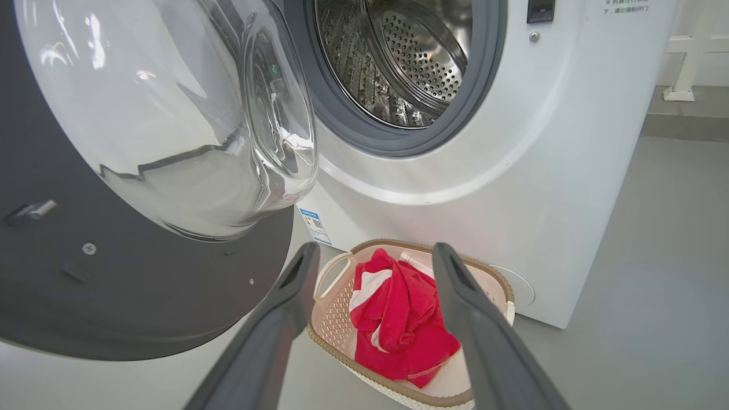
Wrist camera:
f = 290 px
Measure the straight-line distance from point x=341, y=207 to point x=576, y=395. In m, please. 0.470 metres.
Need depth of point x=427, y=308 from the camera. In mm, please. 402 millimetres.
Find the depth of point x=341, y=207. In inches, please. 22.8 inches.
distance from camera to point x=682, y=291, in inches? 17.5 inches.
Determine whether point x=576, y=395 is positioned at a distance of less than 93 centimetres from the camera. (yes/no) Yes.
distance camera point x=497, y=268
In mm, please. 425 millimetres.
